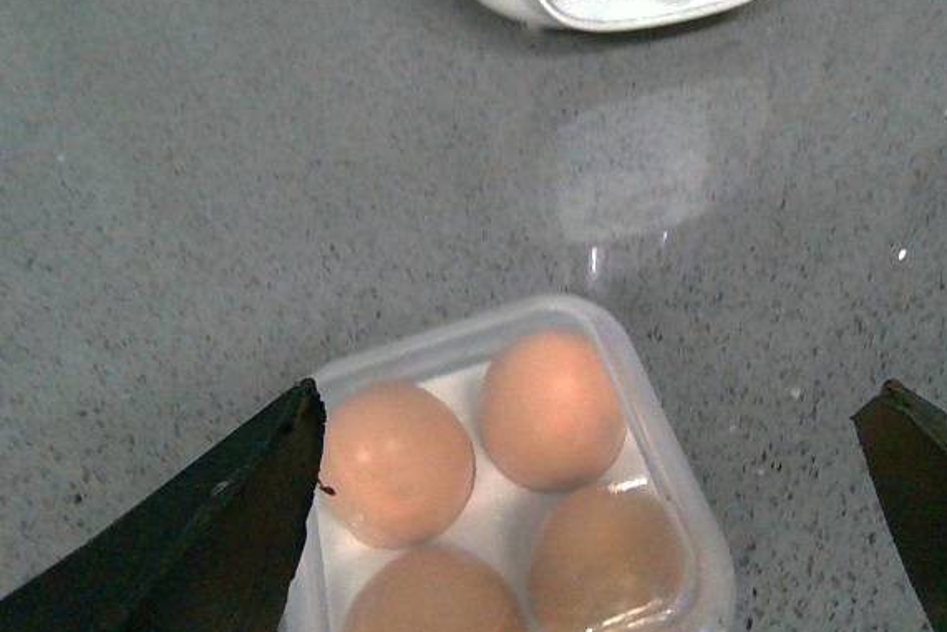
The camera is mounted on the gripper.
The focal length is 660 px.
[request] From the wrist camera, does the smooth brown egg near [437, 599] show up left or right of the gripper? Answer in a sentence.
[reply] Relative to my fingers, the smooth brown egg near [437, 599] is on my left.
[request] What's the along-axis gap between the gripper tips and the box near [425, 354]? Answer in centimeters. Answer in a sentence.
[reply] The along-axis distance from the fingertips to the box near [425, 354] works out to 6.1 cm.
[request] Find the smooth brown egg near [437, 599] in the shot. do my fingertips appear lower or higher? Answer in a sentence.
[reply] In the shot, the fingertips appear higher than the smooth brown egg near [437, 599].
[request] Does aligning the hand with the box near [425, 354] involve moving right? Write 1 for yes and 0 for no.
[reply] 0
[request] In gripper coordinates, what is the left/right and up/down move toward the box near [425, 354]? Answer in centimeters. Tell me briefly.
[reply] It's 3.6 cm to the left and 3.7 cm down.
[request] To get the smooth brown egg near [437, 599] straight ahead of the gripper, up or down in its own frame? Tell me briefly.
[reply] The gripper should go down.
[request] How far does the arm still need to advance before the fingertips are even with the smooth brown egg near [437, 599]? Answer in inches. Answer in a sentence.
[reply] The approach depth from the fingertips to the smooth brown egg near [437, 599] is about 0.4 in.
